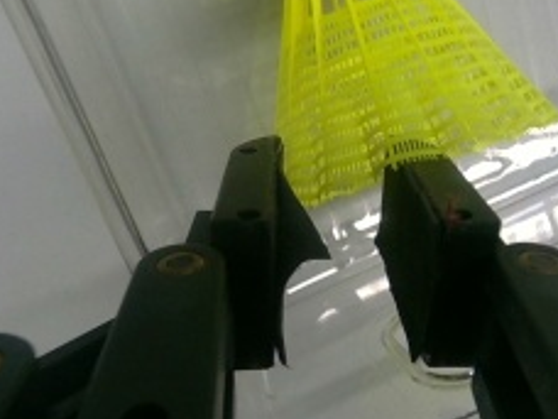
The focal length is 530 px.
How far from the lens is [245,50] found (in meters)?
0.139

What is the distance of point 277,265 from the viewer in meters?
0.086

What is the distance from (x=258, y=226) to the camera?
0.262 feet

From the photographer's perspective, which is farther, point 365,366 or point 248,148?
point 365,366

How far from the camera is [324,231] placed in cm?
15.3

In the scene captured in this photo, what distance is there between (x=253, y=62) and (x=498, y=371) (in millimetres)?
98

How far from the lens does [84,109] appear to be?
5.31 inches

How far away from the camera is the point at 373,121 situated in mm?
97

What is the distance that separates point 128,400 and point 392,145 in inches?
2.51

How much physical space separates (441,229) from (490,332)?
0.017 meters

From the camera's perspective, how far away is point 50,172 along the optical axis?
13.6 centimetres

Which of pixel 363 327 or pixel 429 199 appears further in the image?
pixel 363 327

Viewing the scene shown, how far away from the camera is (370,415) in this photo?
16.9cm

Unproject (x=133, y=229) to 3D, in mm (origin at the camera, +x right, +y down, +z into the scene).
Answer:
(-39, 5, 143)

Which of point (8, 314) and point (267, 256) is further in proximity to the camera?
point (8, 314)

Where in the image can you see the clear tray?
(544, 184)

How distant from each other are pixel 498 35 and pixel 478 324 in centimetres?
10.3

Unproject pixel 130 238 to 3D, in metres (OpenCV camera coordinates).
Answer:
(-0.039, 0.008, 0.144)
